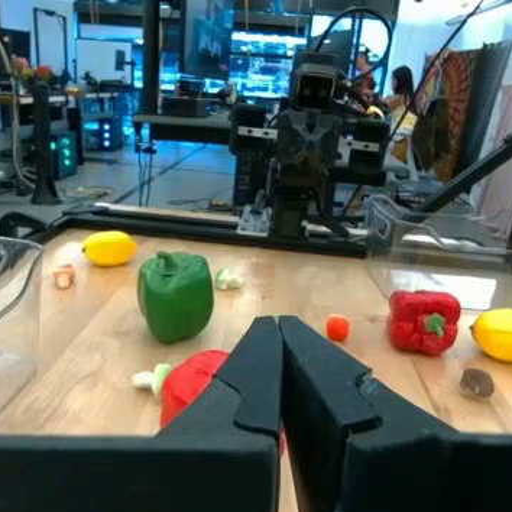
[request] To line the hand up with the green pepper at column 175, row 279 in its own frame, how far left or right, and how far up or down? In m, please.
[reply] Move the gripper 0.064 meters to the left and 0.108 meters down.
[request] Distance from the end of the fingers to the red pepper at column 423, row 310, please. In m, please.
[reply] I'd put it at 0.403 meters.
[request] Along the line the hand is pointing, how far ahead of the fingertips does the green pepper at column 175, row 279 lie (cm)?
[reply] It's 31.1 centimeters.
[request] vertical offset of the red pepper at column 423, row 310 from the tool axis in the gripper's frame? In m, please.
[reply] For the arm to point straight at the red pepper at column 423, row 310, its up/down shift in the gripper's frame is 0.147 meters down.
